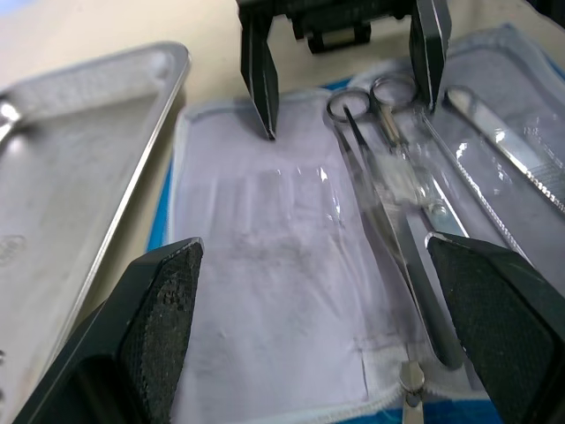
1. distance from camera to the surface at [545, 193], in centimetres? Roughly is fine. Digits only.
11
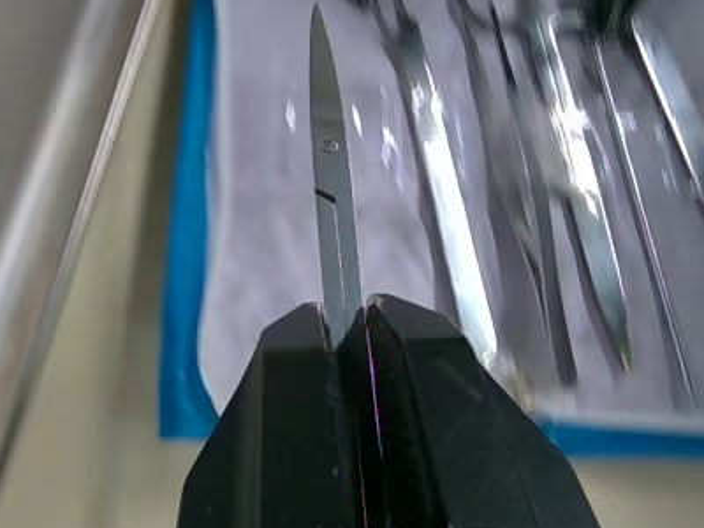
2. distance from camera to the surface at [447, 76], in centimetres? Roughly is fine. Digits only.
20
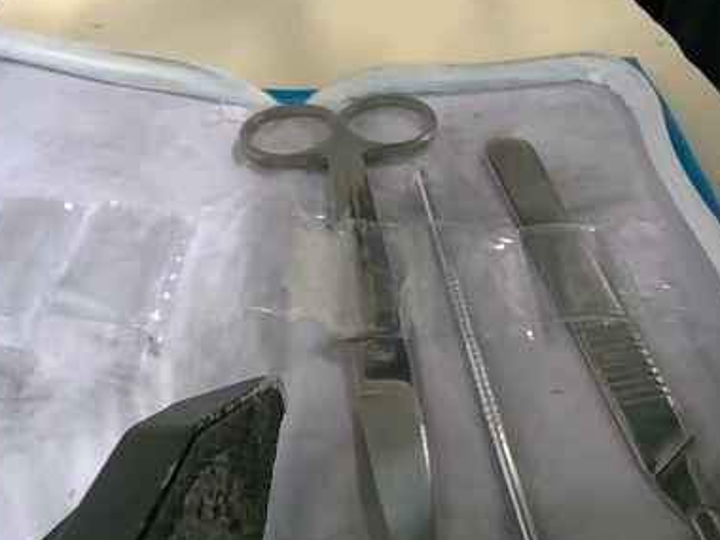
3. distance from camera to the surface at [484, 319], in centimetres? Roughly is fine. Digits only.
12
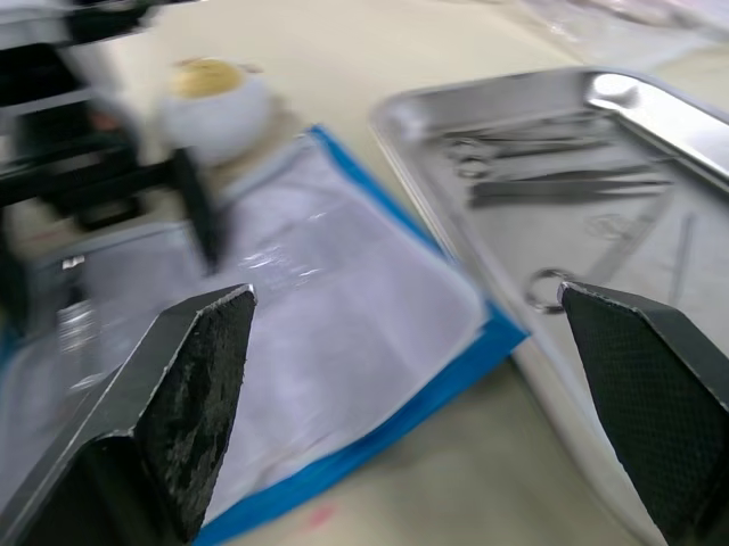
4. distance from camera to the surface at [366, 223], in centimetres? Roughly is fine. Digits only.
21
